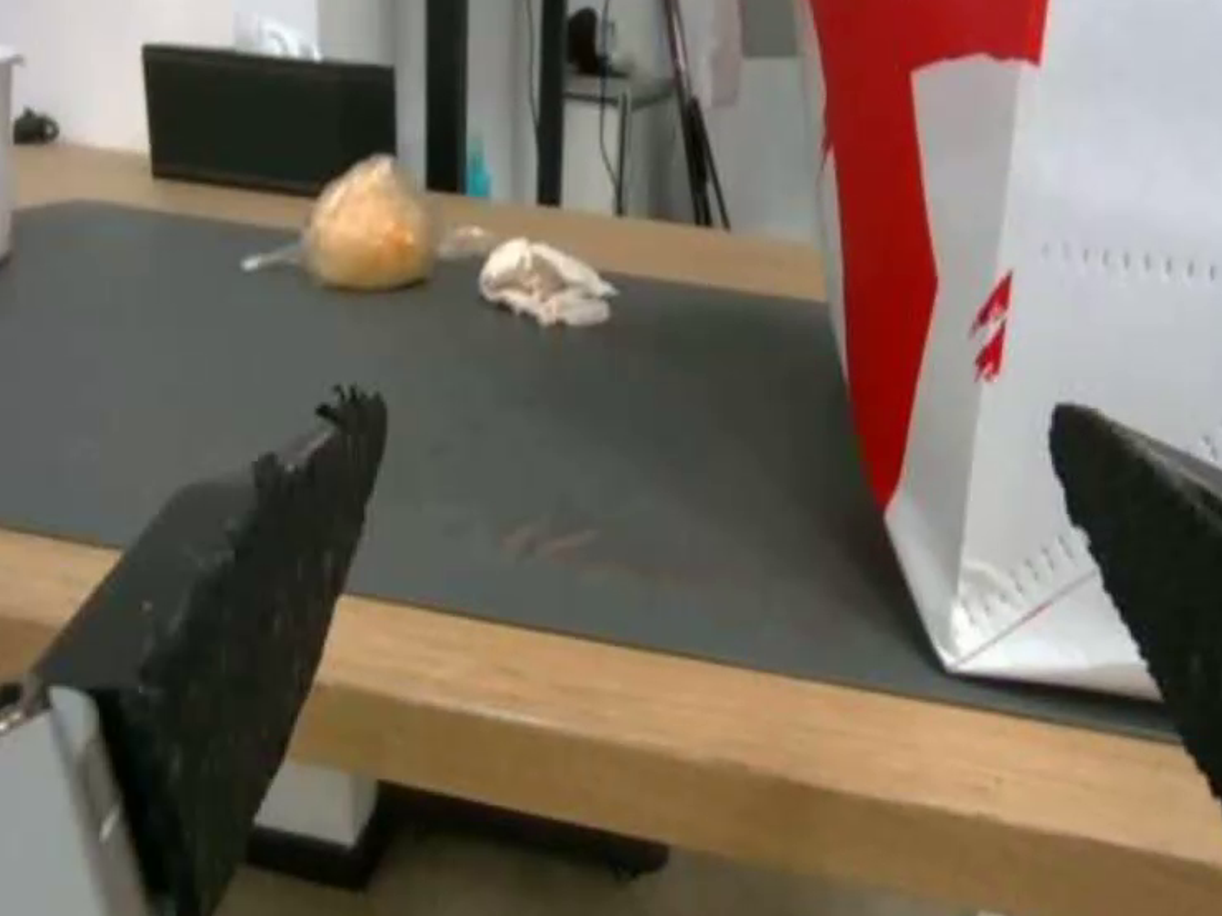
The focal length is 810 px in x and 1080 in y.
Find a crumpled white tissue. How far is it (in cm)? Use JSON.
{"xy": [543, 285], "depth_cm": 53.1}
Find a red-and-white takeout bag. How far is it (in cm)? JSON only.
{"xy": [1183, 238], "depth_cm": 20.9}
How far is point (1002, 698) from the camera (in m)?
0.24
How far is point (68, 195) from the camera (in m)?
0.69
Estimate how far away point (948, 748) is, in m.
0.23
